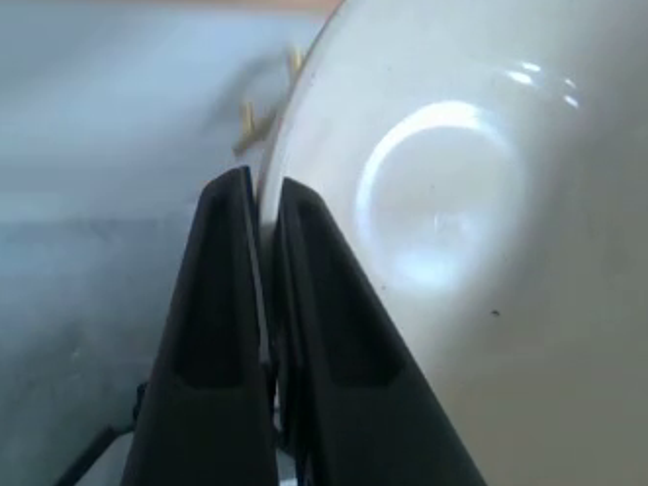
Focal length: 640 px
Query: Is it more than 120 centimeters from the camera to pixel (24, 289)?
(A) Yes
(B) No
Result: B
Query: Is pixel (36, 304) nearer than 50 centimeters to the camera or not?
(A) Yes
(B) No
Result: B
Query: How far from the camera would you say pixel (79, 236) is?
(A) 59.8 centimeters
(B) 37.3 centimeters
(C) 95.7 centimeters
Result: C
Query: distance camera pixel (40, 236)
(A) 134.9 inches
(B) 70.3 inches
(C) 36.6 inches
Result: C
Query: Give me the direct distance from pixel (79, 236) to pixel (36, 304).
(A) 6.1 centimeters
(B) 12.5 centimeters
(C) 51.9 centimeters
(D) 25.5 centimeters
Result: B
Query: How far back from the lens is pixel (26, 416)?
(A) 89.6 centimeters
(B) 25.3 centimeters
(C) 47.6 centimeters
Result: A
